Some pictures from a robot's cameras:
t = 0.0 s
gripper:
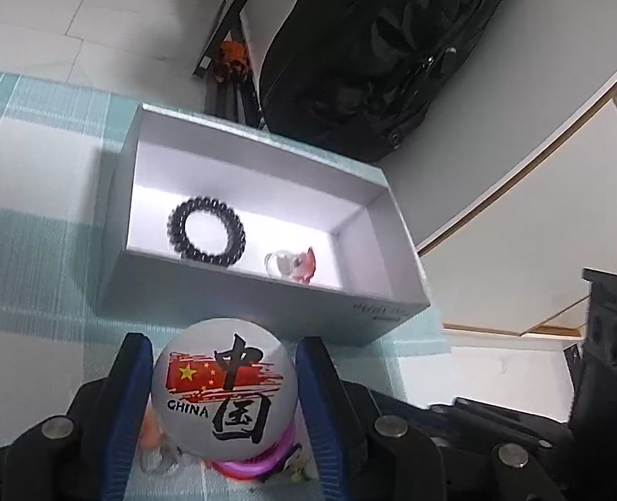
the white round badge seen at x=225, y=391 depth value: 4.4 in
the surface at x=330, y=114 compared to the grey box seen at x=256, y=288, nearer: The grey box seen at x=256, y=288
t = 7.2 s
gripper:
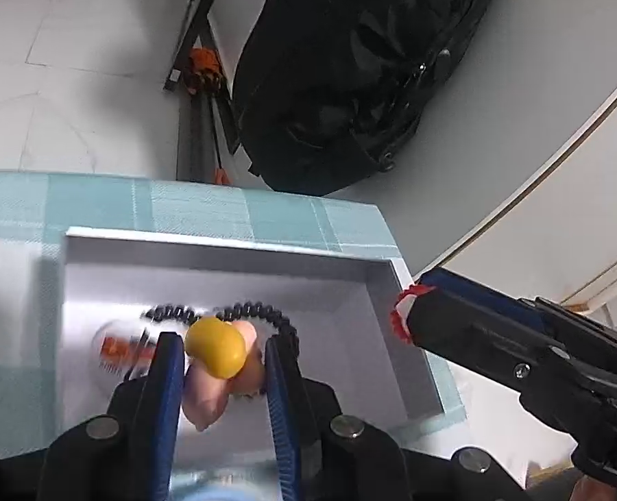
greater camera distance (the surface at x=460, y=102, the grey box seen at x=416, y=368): The surface at x=460, y=102
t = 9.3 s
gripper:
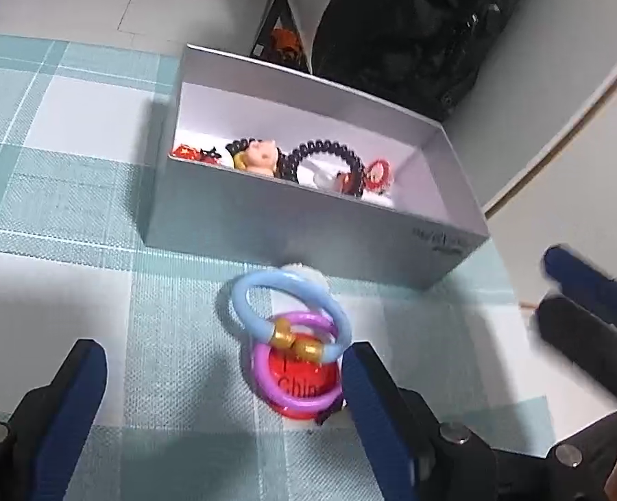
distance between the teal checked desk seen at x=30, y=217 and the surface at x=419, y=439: 7.7 in
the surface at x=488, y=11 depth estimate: 16.7 in
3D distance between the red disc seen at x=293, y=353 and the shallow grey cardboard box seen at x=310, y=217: 2.5 in
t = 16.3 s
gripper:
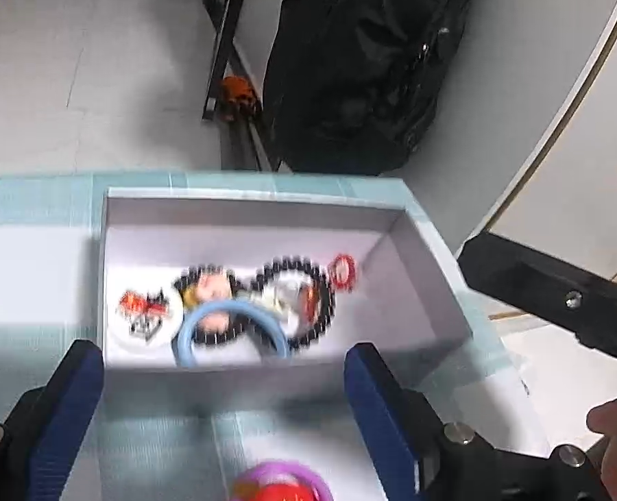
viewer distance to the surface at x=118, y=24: 56.4 in
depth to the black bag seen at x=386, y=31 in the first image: 17.9 in
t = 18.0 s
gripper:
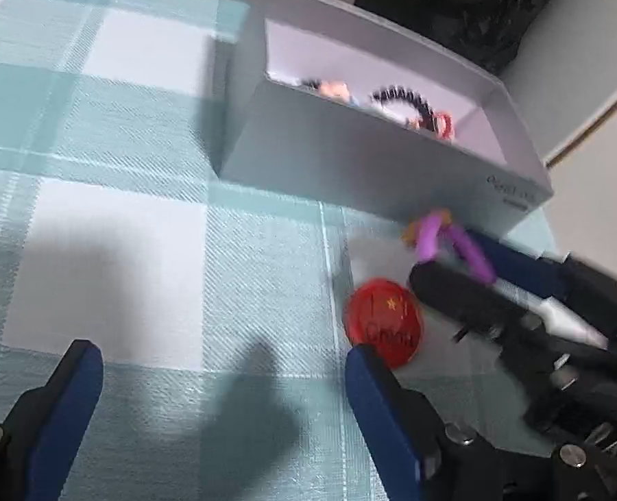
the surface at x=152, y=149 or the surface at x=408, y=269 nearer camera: The surface at x=152, y=149
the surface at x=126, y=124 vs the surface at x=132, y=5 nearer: The surface at x=126, y=124
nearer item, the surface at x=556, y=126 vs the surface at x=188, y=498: The surface at x=188, y=498
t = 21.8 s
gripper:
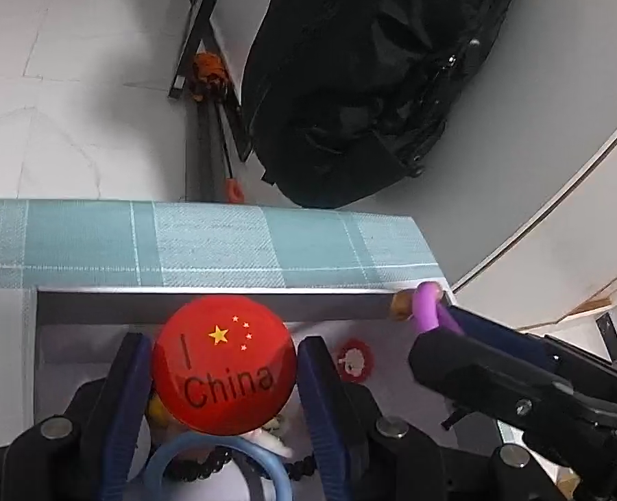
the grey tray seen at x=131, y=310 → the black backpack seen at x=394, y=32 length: 13.5 in
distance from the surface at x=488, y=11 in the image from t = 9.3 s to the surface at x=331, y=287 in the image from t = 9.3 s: 16.5 in
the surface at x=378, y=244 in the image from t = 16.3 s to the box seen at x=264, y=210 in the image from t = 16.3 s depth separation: 2.0 in
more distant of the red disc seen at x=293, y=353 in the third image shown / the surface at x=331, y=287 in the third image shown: The surface at x=331, y=287 in the third image shown
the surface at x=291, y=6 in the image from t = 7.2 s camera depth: 19.1 in
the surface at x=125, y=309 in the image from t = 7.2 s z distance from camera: 8.1 in
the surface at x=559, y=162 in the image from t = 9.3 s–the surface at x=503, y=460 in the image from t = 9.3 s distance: 20.1 in
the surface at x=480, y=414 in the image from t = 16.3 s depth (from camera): 10.1 in
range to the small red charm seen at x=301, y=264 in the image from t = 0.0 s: 11.1 in
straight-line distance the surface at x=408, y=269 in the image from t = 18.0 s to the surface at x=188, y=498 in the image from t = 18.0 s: 6.1 in
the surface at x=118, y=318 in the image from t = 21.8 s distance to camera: 5.4 in
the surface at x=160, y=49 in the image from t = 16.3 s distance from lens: 53.7 in
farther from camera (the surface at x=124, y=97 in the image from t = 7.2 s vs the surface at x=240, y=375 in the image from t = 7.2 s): The surface at x=124, y=97 in the image from t = 7.2 s
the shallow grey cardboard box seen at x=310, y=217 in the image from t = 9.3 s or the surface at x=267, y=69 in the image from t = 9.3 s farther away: The surface at x=267, y=69 in the image from t = 9.3 s
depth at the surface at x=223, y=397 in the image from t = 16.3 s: 7.1 in
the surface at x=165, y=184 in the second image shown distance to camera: 11.0 in
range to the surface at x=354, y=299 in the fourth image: 11.2 in
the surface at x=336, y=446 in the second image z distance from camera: 3.0 in
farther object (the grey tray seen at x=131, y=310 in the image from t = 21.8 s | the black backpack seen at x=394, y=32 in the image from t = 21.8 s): The black backpack
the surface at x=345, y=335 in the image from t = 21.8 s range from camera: 8.2 in
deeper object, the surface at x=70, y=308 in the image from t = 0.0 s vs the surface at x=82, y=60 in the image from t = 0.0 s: The surface at x=82, y=60 in the image from t = 0.0 s
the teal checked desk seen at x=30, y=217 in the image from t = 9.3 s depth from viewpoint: 6.9 in
